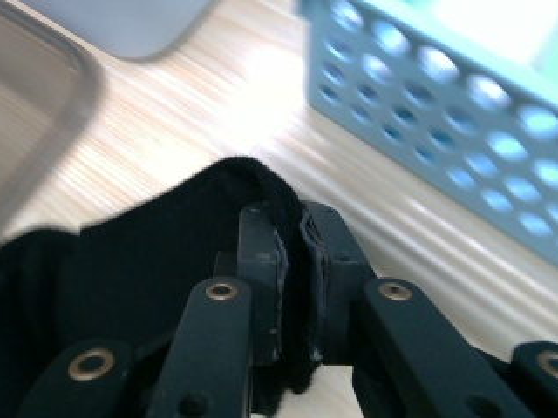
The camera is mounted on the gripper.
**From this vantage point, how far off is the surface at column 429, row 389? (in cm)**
Approximately 5 centimetres.

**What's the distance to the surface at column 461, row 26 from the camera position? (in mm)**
Approximately 189 millimetres.

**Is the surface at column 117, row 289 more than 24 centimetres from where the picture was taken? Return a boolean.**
false

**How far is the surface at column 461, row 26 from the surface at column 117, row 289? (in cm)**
That's roughly 20 centimetres.

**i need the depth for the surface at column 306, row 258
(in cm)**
Maybe 9 centimetres.

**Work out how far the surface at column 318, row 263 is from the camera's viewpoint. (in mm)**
Maybe 86 millimetres.

